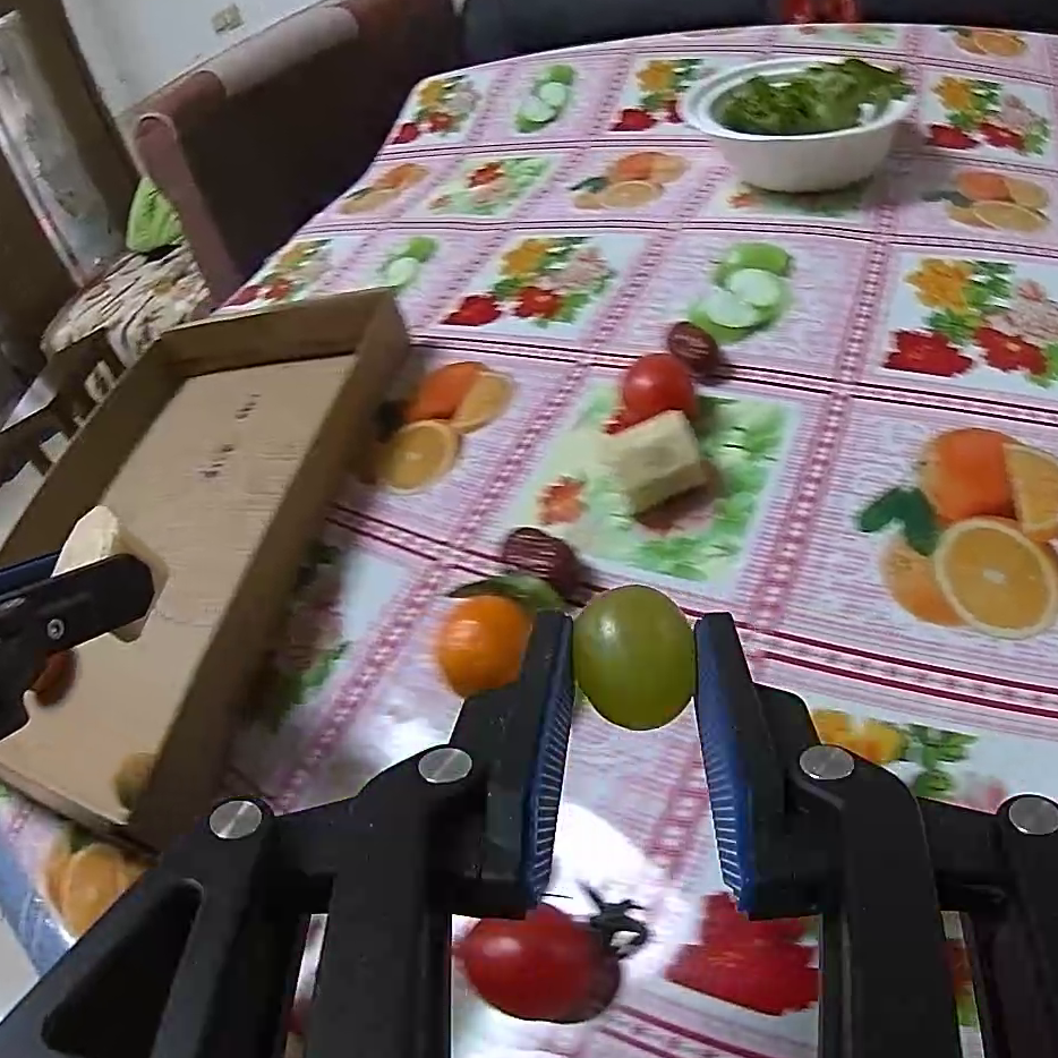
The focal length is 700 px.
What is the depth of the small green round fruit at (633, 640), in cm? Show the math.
True size ≈ 2.5 cm
Edges: (633, 586), (633, 728)
Apparent size = 728 - 586 = 142 px
Distance from the camera = focal length · true size / apparent size = 700 · 2.5 / 142 = 12.3 cm
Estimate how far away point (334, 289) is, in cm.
45.6
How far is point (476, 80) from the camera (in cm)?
60.2
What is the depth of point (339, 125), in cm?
143.5
